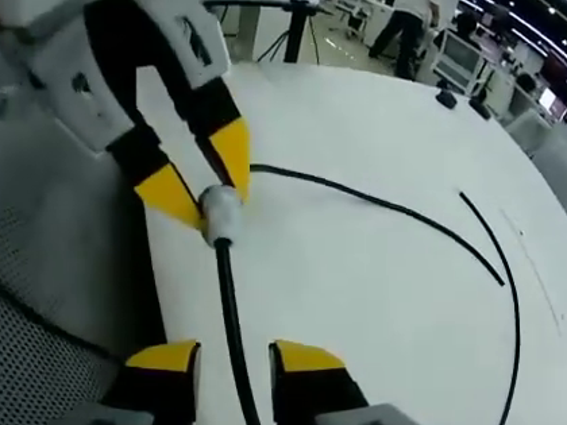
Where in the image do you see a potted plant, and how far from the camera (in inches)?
can't see any potted plant
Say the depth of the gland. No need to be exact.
5 in
